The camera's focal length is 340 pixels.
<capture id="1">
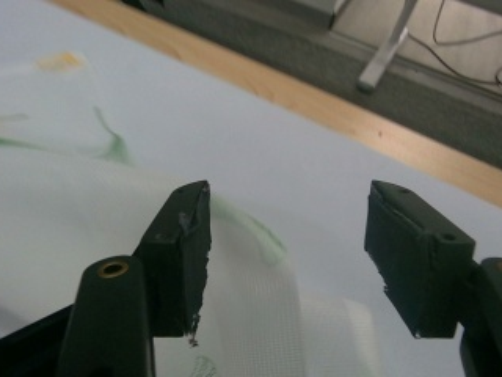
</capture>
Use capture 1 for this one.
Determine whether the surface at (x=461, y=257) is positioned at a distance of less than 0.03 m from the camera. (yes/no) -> No
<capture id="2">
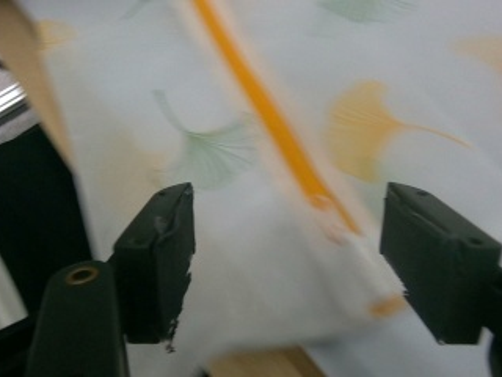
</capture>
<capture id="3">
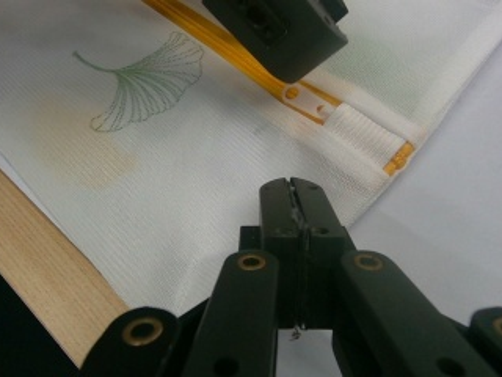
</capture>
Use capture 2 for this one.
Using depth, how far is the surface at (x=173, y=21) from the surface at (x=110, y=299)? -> Approximately 0.22 m
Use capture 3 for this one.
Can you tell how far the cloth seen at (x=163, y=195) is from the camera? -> Approximately 0.12 m
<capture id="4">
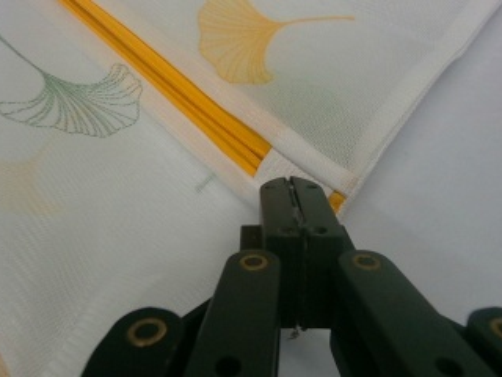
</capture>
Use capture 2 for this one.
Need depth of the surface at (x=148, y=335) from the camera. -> Approximately 0.08 m
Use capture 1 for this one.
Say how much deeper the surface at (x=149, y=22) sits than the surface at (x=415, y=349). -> Approximately 0.15 m
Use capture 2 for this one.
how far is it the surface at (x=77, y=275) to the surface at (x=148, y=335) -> Approximately 0.02 m
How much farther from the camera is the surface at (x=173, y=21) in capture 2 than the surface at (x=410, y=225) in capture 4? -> 0.13 m
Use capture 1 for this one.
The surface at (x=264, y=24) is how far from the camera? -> Approximately 1.49 m
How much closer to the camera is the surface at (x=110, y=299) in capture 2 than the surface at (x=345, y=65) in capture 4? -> 0.06 m
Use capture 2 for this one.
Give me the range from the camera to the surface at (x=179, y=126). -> Approximately 0.21 m
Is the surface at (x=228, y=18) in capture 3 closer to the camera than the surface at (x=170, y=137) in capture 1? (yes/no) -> Yes
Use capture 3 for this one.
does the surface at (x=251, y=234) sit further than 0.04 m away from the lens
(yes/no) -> Yes
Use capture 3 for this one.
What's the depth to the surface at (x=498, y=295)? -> Approximately 0.10 m
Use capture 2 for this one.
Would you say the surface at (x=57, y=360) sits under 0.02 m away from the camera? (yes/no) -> No
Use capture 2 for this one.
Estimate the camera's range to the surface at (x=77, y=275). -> Approximately 0.07 m
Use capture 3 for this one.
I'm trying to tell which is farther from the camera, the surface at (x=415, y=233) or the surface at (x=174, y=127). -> The surface at (x=174, y=127)
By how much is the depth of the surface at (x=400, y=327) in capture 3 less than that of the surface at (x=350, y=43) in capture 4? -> 0.08 m
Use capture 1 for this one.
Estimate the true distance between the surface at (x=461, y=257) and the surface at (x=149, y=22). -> Approximately 0.33 m
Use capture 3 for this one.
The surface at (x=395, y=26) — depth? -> Approximately 0.13 m
